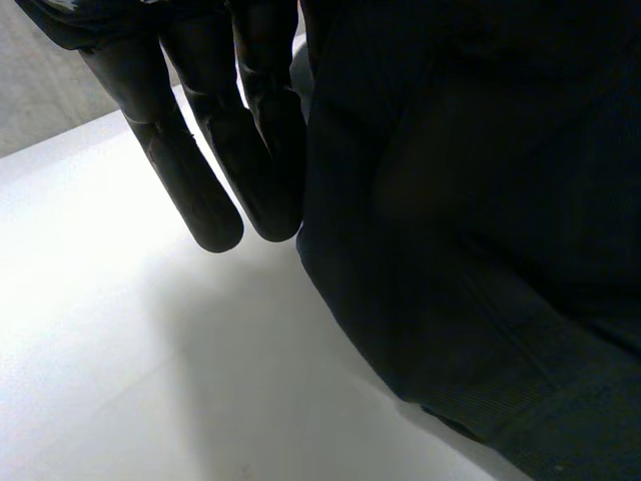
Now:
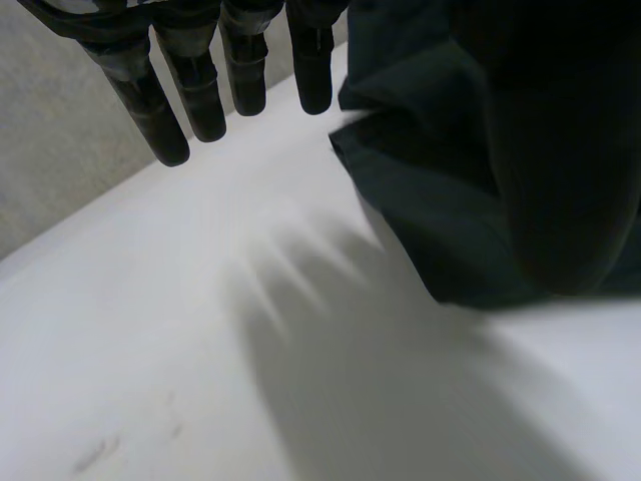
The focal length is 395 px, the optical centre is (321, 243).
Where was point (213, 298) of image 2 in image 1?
out of view
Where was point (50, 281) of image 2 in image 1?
out of view
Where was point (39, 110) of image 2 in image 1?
out of view
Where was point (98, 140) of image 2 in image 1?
out of view
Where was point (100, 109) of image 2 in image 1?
out of view
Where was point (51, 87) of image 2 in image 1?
out of view
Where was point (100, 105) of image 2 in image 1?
out of view
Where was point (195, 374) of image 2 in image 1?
out of view
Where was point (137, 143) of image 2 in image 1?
out of view
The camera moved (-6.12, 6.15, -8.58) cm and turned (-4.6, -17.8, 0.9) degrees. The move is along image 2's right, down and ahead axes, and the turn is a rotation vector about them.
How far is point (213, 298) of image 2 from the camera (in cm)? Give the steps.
In image 1: out of view, so can't triangulate
Estimated depth ≈ 26.1 cm
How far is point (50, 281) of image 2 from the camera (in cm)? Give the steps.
In image 1: out of view, so can't triangulate
Estimated depth ≈ 45.3 cm
